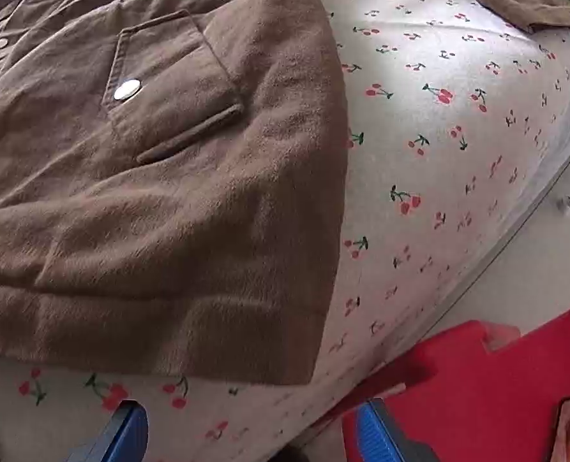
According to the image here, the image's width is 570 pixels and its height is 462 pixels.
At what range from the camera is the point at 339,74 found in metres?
0.191

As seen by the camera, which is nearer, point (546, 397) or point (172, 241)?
point (172, 241)

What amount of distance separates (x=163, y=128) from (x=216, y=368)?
0.116 m

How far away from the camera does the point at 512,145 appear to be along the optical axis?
0.236 m

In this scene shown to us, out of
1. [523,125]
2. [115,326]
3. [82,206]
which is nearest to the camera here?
[115,326]

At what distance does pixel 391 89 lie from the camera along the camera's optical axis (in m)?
0.219

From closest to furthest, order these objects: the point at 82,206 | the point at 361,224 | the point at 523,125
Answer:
the point at 82,206, the point at 361,224, the point at 523,125

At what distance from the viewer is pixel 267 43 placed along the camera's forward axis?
20.7 centimetres

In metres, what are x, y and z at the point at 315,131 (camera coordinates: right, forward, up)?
(0.013, 0.167, 0.043)

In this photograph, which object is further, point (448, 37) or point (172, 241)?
point (448, 37)

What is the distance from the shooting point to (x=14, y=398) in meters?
0.139

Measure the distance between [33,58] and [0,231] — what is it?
186 mm

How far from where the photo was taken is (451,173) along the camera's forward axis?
20.3cm

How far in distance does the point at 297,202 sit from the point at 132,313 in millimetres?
72

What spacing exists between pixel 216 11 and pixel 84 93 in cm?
11.2

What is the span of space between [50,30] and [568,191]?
36.28 inches

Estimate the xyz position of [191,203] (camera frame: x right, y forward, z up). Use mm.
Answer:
(-35, 147, 11)

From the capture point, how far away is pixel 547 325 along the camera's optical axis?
302 millimetres

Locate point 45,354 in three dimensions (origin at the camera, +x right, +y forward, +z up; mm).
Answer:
(-87, 120, -42)

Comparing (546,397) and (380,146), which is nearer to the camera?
(380,146)

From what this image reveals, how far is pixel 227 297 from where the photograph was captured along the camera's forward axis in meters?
0.133

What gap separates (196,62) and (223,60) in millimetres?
16

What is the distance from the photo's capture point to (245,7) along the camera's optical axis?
0.235m
